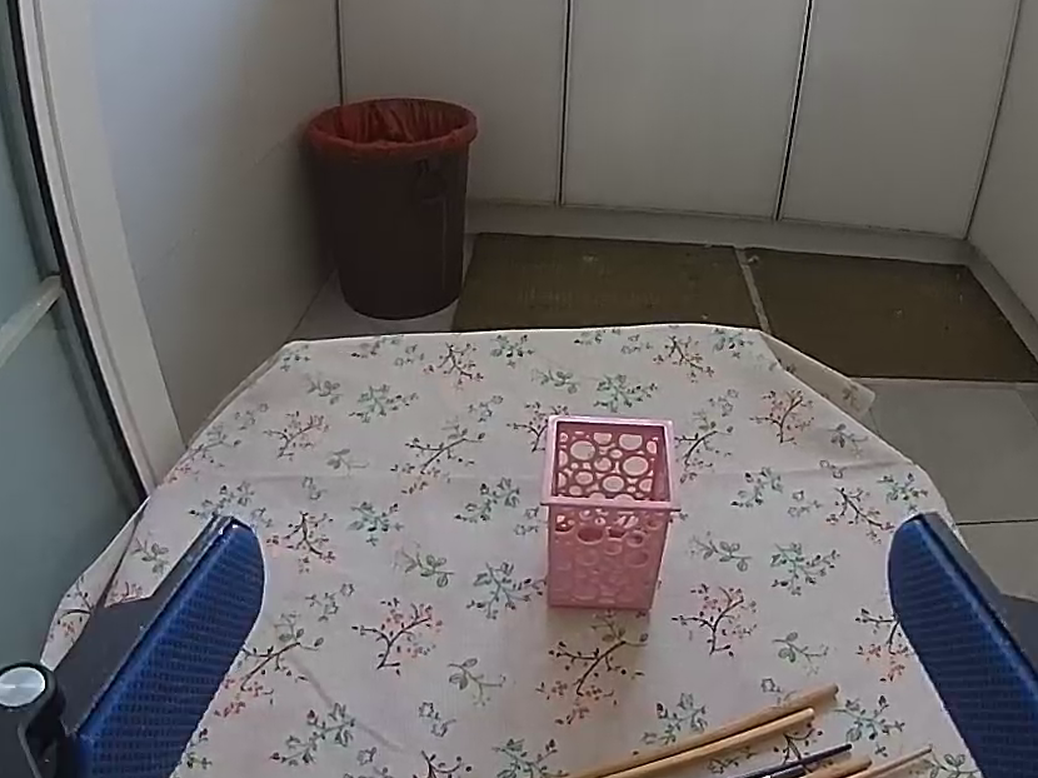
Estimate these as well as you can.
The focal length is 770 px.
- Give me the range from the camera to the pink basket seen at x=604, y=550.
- 17 inches.
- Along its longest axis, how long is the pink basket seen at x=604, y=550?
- 5 inches.
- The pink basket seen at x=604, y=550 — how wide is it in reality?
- 3 inches.
